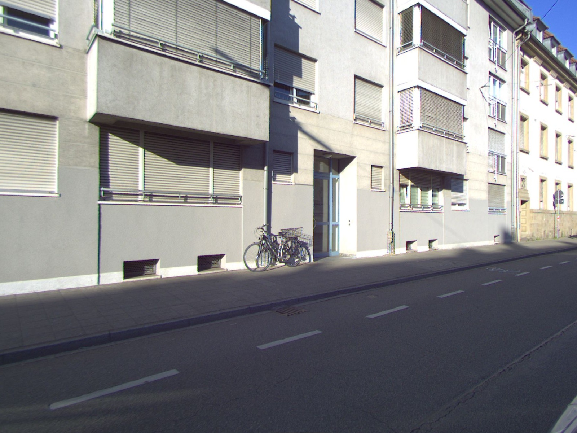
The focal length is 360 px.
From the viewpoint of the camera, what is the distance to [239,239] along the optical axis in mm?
8859

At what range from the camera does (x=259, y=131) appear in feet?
26.7

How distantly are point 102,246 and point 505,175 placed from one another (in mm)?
19126

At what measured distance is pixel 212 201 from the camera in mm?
8517

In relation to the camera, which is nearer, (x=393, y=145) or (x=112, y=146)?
(x=112, y=146)

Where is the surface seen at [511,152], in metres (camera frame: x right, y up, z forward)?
(12.05, 3.36, 18.83)

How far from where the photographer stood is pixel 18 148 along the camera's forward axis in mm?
6329

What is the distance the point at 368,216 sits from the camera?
11753mm

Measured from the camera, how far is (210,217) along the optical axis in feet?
27.6

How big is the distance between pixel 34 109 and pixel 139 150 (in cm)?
180

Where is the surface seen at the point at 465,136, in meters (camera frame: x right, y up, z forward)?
(7.06, 3.08, 14.00)

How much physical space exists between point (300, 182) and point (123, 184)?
14.9 feet

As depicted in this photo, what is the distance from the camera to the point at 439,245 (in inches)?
570

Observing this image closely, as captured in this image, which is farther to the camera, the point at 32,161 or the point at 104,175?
the point at 104,175

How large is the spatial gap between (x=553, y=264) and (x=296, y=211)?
26.9 ft

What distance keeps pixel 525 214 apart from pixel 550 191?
3.69 metres

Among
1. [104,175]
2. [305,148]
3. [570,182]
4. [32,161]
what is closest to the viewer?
[32,161]

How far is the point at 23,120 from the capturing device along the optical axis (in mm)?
6348

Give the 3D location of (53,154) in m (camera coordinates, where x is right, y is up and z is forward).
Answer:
(-4.22, 1.07, 6.63)

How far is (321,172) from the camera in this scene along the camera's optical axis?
11.5m

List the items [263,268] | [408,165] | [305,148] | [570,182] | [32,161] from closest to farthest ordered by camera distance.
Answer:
[32,161] < [263,268] < [305,148] < [408,165] < [570,182]

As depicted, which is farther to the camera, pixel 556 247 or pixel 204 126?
pixel 556 247

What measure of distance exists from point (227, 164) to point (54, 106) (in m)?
3.54
